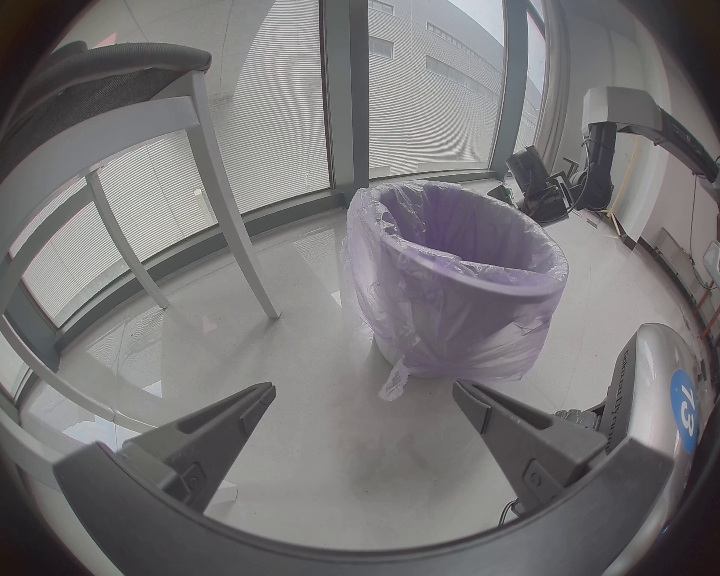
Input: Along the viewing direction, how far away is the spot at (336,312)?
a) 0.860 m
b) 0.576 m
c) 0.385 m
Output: c)
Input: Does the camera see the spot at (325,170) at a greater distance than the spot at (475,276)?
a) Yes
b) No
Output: a)
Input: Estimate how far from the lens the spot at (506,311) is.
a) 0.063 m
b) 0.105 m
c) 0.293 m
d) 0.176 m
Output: b)
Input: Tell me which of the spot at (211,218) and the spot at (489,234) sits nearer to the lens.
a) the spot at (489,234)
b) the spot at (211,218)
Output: a)
